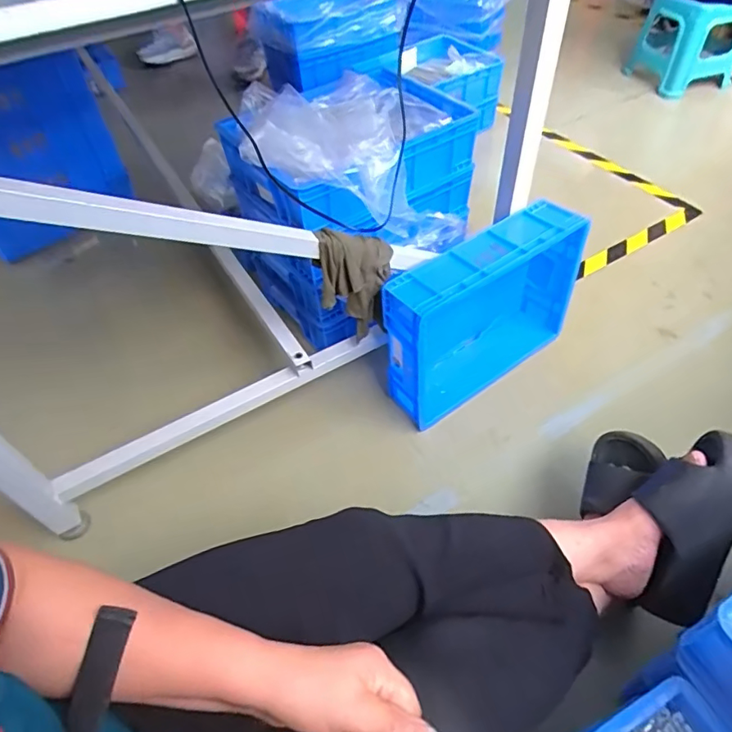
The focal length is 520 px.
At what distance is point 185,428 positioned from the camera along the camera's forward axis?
0.88m

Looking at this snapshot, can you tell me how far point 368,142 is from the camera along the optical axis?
0.83 metres

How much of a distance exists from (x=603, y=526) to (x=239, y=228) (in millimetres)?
611

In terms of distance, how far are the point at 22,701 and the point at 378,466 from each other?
0.79m

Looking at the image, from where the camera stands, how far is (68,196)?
0.56 m

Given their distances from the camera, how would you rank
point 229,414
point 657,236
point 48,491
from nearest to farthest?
1. point 48,491
2. point 229,414
3. point 657,236

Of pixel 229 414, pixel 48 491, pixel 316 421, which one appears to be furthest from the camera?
pixel 316 421

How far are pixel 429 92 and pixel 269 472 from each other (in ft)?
2.67

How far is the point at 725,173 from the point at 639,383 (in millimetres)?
1293

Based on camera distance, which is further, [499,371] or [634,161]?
[634,161]

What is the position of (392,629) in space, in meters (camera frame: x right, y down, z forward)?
(0.026, 0.257, 0.513)

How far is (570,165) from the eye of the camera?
1.59 meters

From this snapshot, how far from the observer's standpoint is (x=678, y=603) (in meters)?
0.66

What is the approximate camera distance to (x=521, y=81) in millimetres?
808

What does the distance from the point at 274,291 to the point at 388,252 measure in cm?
43.9

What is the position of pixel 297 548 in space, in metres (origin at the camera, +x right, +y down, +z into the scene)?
(-0.070, 0.186, 0.536)

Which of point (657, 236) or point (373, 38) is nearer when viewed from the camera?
point (657, 236)

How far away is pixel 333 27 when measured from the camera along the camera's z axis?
156.3cm

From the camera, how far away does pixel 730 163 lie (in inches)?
73.19

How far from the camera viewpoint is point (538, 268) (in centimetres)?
102.7

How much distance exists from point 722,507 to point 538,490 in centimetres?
30.5

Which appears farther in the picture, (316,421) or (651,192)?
(651,192)

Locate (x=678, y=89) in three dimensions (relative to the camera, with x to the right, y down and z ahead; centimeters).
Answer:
(107.0, -94.7, 179.7)
